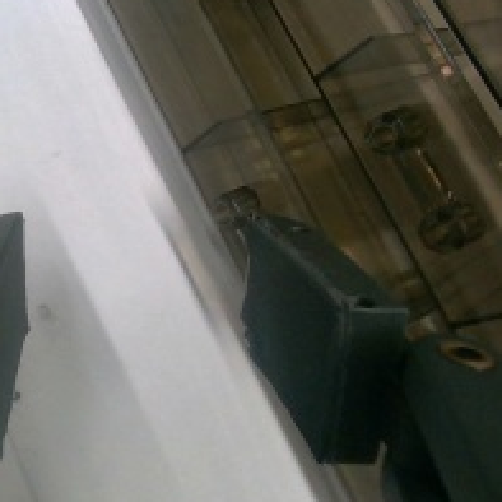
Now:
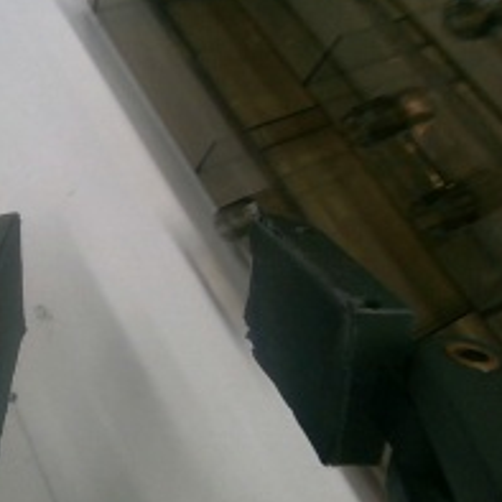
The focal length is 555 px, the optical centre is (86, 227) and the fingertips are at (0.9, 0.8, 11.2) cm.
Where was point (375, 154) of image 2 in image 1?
[395, 163]
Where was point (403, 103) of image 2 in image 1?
[427, 115]
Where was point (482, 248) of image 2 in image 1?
[483, 266]
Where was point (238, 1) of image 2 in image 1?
out of view
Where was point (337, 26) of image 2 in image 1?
[365, 25]
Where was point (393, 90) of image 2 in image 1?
[419, 100]
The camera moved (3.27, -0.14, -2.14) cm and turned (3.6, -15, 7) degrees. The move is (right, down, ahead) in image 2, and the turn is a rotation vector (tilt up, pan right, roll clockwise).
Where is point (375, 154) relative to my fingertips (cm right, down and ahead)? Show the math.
Same point in image 1: (395, 163)
Lens distortion: small
Without the rotation = (395, 163) rotated by (-3.6, 15, -7) degrees = (608, 134)
Parallax in x = 608 - 375 = 233 px
Pixels from centre = 608 - 86 = 522 px
Depth = (focal length * move right - pixels from centre * move ahead) / parallax = (555 * 3.27 - 522 * (-2.14)) / 233 = (1814.85 - (-1117.08)) / 233 = 2931.93 / 233 = 12.6 cm
Right of the camera = (x - centre x) * depth / focal length = (375 - 86) * 12.6 / 555 = 6.6 cm
Down from the camera = (y - centre y) * depth / focal length = (154 - 227) * 12.6 / 555 = -1.7 cm
From the fingertips = (right, down, depth) - fingertips = (6.6, -1.7, 12.6) - (0.9, 0.8, 11.2) = (5.7, -2.5, 1.4) cm
Between the fingers? no
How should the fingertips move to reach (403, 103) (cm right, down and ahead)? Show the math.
Same point in image 1: (427, 115)
Lens distortion: small
Without the rotation = (427, 115) rotated by (-3.6, 15, -7) degrees = (644, 70)
Parallax in x = 644 - 403 = 241 px
Pixels from centre = 644 - 86 = 558 px
Depth = (focal length * move right - pixels from centre * move ahead) / parallax = (555 * 3.27 - 558 * (-2.14)) / 241 = (1814.85 - (-1194.12)) / 241 = 3008.97 / 241 = 12.5 cm
Right of the camera = (x - centre x) * depth / focal length = (403 - 86) * 12.5 / 555 = 7.1 cm
Down from the camera = (y - centre y) * depth / focal length = (103 - 227) * 12.5 / 555 = -2.8 cm
From the fingertips = (right, down, depth) - fingertips = (7.1, -2.8, 12.5) - (0.9, 0.8, 11.2) = (6.2, -3.6, 1.3) cm
Between the fingers? no
